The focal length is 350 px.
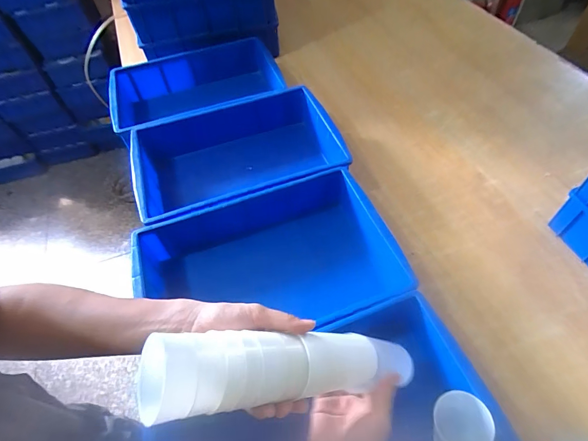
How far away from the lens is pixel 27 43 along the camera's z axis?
1.37 m

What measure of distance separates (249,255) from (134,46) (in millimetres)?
1074

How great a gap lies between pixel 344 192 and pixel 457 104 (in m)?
0.42

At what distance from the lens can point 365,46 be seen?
3.196 ft

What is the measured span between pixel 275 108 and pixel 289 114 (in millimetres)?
35

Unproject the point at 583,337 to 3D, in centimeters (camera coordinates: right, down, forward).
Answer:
(44.7, 18.1, 53.1)

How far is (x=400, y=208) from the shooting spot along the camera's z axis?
2.298 ft

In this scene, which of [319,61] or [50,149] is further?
[50,149]

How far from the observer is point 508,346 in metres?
0.54

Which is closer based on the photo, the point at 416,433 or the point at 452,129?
the point at 416,433

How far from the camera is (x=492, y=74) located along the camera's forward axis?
3.072 ft

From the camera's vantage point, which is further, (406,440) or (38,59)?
(38,59)

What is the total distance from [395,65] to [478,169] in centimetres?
38.6

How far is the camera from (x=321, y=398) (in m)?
0.41

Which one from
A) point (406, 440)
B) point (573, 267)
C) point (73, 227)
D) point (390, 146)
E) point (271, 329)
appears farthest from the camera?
point (73, 227)

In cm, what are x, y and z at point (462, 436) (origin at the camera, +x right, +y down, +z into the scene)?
(19.3, 24.7, 39.6)

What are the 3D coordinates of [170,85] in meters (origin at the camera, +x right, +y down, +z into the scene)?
(-0.325, -0.358, 0.928)

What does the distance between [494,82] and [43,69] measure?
1.70 meters

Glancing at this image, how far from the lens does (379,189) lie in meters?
0.74

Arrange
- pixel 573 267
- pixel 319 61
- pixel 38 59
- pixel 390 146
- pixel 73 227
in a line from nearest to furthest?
1. pixel 573 267
2. pixel 390 146
3. pixel 319 61
4. pixel 38 59
5. pixel 73 227

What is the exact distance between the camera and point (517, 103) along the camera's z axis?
852 millimetres

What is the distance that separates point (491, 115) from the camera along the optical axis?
0.84 meters

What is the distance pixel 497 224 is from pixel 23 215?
6.293ft
